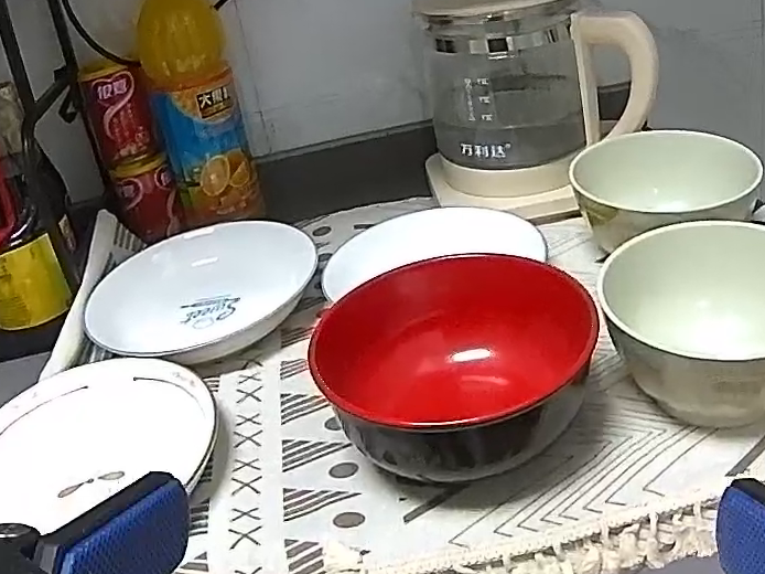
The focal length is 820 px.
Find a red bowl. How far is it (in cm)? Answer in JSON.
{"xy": [448, 364], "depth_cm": 53.1}
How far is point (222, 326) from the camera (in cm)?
64.4
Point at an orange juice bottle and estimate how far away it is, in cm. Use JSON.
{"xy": [196, 110], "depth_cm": 72.1}
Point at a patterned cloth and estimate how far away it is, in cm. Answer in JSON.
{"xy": [301, 539], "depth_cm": 44.5}
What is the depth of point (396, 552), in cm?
43.6
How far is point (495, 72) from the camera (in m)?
0.67
